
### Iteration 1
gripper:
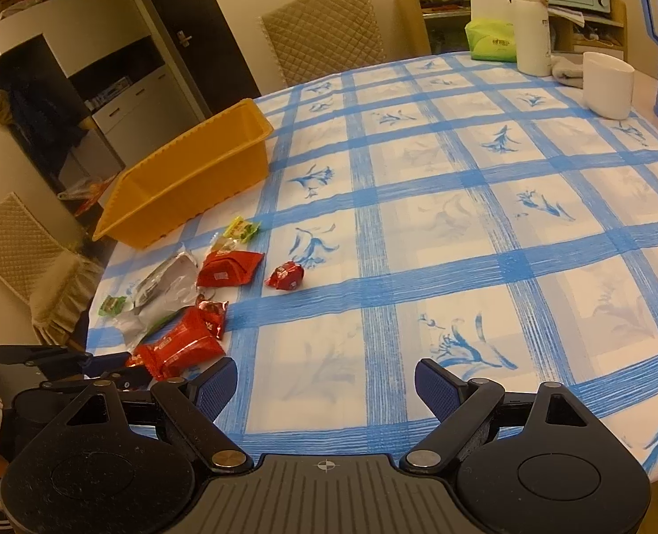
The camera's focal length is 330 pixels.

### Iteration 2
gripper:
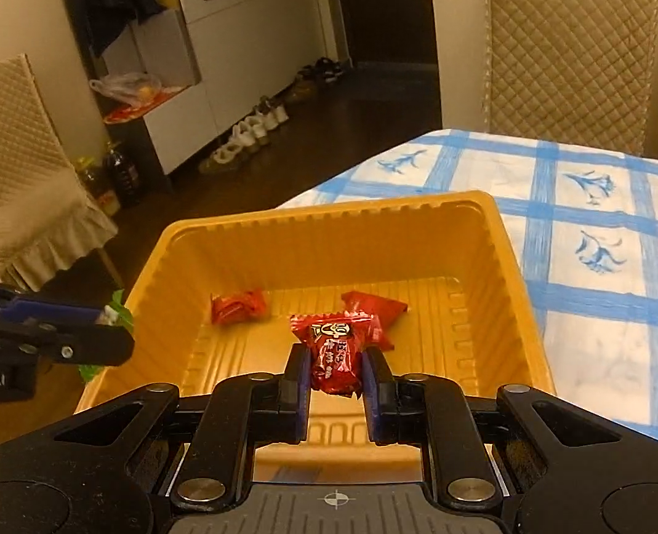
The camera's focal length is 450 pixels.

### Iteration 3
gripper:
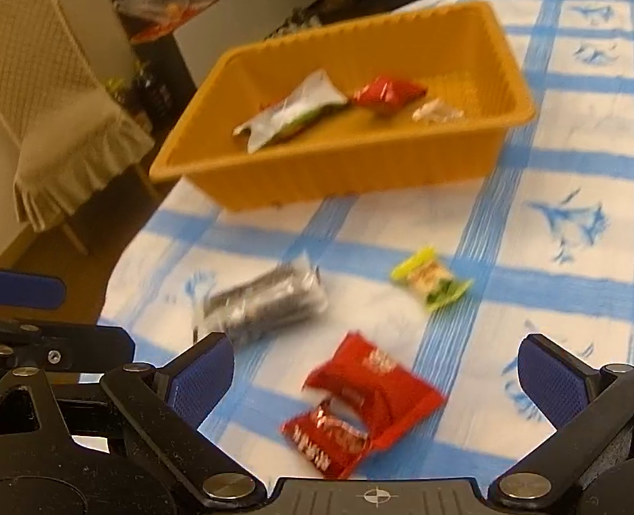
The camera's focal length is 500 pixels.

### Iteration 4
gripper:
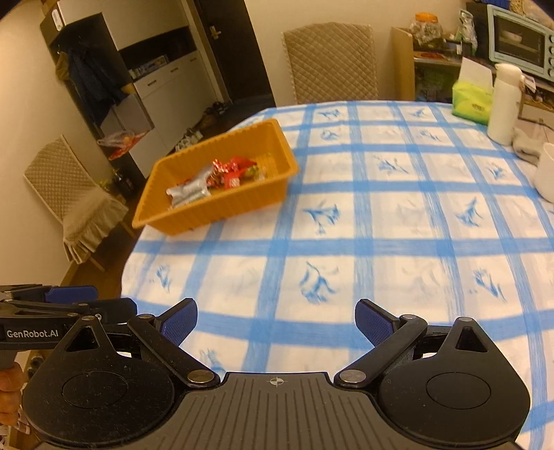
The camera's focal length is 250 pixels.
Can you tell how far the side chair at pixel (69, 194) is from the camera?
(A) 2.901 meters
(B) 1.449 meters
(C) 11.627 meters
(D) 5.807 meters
(B)
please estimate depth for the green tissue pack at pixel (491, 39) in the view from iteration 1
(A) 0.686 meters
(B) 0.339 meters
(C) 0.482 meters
(C)
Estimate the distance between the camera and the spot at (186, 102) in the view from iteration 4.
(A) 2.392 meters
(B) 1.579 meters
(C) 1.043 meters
(A)
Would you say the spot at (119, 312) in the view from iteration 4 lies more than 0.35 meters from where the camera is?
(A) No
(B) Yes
(A)
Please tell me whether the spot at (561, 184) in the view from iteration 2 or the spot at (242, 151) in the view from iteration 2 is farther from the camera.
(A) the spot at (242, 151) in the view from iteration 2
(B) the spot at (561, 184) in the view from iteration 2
(A)
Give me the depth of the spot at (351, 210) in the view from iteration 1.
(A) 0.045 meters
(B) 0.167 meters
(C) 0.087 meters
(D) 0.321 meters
(D)
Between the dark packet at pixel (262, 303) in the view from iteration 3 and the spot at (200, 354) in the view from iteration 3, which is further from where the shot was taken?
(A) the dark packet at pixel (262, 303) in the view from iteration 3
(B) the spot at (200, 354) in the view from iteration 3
(A)
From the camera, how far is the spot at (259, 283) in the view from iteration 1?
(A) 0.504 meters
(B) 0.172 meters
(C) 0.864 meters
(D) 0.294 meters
(D)
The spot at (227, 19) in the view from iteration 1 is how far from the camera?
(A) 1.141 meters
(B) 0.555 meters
(A)
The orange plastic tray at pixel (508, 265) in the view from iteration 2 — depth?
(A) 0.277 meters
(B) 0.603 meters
(A)
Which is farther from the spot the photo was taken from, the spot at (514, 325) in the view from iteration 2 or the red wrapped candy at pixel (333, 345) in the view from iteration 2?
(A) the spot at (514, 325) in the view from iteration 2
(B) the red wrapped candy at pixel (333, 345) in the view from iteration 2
(A)
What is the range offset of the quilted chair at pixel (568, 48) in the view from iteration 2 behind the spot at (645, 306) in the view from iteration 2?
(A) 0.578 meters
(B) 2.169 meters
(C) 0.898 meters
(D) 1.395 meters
(A)
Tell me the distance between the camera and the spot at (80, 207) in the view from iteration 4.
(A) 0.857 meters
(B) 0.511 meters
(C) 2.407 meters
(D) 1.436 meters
(D)
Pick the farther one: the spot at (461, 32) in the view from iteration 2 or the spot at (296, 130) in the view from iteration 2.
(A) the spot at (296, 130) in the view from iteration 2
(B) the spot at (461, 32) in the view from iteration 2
(A)
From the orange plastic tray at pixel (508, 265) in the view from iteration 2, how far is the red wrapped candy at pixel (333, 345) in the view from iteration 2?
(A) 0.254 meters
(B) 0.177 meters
(B)
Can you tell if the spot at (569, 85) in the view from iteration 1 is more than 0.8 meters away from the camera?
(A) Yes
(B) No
(B)
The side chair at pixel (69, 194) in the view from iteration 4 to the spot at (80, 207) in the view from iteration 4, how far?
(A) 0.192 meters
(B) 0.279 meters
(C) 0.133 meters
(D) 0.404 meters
(A)
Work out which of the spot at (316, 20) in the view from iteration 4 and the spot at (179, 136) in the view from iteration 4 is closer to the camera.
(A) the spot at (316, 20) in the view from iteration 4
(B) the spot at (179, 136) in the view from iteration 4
(A)
